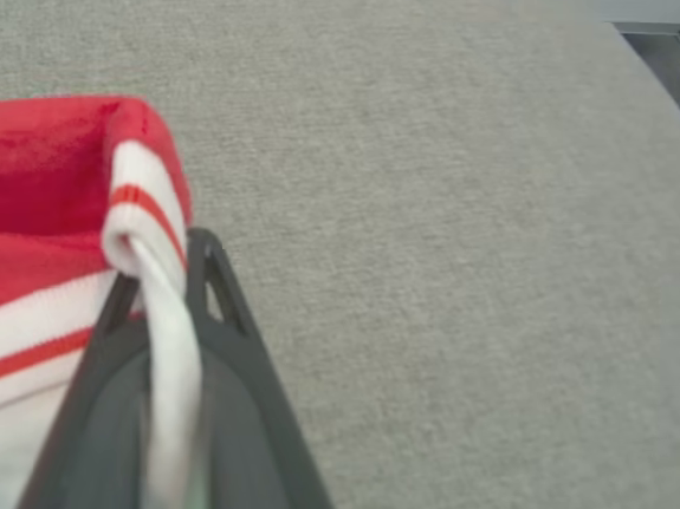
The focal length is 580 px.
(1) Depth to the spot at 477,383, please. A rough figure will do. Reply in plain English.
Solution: 17 centimeters.
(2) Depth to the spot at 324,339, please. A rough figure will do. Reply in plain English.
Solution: 16 centimeters.
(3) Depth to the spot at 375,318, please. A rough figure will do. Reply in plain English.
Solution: 17 centimeters.
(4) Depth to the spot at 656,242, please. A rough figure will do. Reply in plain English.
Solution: 23 centimeters.
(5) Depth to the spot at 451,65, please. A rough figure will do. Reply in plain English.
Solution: 24 centimeters.
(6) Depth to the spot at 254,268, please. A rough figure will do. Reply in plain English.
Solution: 17 centimeters.
